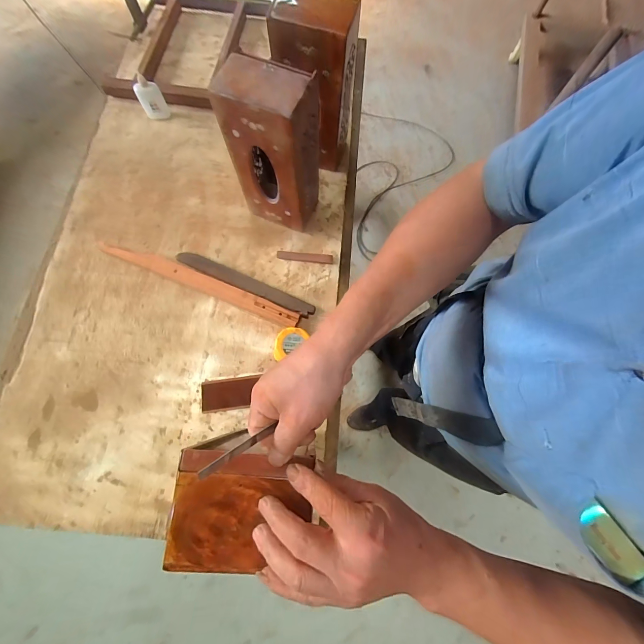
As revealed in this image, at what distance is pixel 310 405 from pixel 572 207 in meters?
0.25

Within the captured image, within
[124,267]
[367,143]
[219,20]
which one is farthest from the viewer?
[367,143]

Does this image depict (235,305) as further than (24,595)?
No

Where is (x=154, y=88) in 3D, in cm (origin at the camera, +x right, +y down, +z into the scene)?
(-37.0, -51.3, 66.4)

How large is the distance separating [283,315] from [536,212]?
16.07 inches

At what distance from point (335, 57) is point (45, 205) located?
1757mm

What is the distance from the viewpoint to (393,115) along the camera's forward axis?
171.2cm

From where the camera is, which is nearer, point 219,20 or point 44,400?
point 44,400

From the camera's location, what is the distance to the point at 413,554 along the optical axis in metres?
0.24

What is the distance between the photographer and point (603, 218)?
19.1 centimetres

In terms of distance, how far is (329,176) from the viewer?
0.68 metres

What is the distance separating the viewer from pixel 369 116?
168.7 cm

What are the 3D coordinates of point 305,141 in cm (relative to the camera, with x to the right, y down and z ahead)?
(-2.5, -26.8, 45.0)

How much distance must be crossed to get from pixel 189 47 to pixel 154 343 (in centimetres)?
77.8

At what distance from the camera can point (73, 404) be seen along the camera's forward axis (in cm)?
53.8

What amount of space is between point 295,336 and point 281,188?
0.852ft

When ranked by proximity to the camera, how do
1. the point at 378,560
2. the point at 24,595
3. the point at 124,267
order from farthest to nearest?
the point at 24,595 → the point at 124,267 → the point at 378,560

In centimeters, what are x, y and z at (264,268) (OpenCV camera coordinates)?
(-11.7, -10.9, 61.4)

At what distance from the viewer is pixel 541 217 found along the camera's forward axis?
0.873ft

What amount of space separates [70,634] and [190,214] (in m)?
1.48

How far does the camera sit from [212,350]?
565 millimetres

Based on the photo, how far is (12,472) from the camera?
51.0cm

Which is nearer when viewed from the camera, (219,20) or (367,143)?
(219,20)
